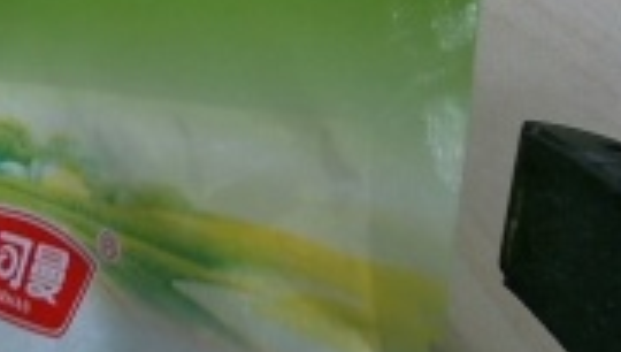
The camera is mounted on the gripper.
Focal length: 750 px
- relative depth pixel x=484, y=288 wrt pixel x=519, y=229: 48 millimetres
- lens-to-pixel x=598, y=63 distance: 156 millimetres
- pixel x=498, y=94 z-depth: 157 millimetres
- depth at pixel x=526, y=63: 157 millimetres
